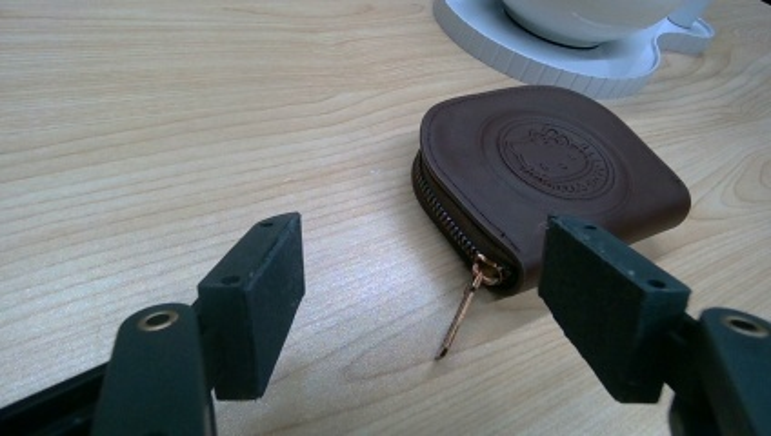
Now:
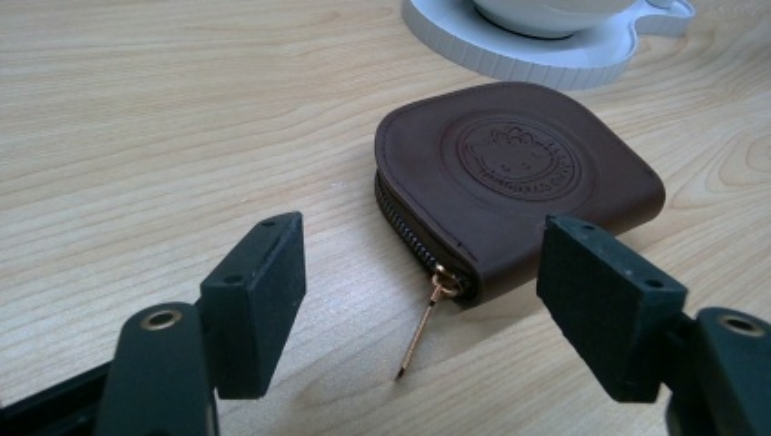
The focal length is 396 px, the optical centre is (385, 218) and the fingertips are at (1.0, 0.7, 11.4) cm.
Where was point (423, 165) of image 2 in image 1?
[465, 157]
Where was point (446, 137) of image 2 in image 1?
[487, 133]
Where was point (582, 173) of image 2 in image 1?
[616, 177]
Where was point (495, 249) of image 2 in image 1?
[536, 242]
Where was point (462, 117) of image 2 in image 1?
[502, 115]
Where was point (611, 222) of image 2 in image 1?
[641, 226]
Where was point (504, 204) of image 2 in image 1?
[543, 200]
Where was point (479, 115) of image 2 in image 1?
[517, 115]
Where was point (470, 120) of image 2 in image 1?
[509, 119]
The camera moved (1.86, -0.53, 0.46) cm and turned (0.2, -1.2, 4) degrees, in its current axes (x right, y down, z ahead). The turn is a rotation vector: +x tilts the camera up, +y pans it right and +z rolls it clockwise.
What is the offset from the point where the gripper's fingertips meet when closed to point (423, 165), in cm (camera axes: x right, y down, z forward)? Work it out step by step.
Match in image 1: (465, 157)
Lens distortion: small
Corrected for the turn = (465, 157) rotated by (-0.2, 1.2, -4) degrees = (469, 152)
Disparity in x = 469 - 423 = 46 px
Pixels from centre = 469 - 385 = 84 px
Depth = (focal length * move right - pixels from centre * move ahead) / disparity = (396 * 1.86 - 84 * 0.46) / 46 = (736.56 - 38.64) / 46 = 697.92 / 46 = 15.2 cm
Right of the camera = (x - centre x) * depth / focal length = (423 - 385) * 15.2 / 396 = 1.5 cm
Down from the camera = (y - centre y) * depth / focal length = (165 - 218) * 15.2 / 396 = -2.0 cm
From the fingertips = (right, down, depth) - fingertips = (1.5, -2.0, 15.2) - (1.0, 0.7, 11.4) = (0.5, -2.7, 3.8) cm
If I closed now, would that point be between the fingertips? no
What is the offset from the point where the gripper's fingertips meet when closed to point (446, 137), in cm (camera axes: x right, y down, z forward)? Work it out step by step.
Match in image 1: (487, 133)
Lens distortion: small
Corrected for the turn = (487, 133) rotated by (-0.2, 1.2, -4) degrees = (490, 127)
Disparity in x = 490 - 446 = 44 px
Pixels from centre = 490 - 385 = 105 px
Depth = (focal length * move right - pixels from centre * move ahead) / disparity = (396 * 1.86 - 105 * 0.46) / 44 = (736.56 - 48.3) / 44 = 688.26 / 44 = 15.6 cm
Right of the camera = (x - centre x) * depth / focal length = (446 - 385) * 15.6 / 396 = 2.4 cm
Down from the camera = (y - centre y) * depth / focal length = (137 - 218) * 15.6 / 396 = -3.2 cm
From the fingertips = (right, down, depth) - fingertips = (2.4, -3.2, 15.6) - (1.0, 0.7, 11.4) = (1.4, -3.9, 4.2) cm
If I closed now, would that point be between the fingertips? no
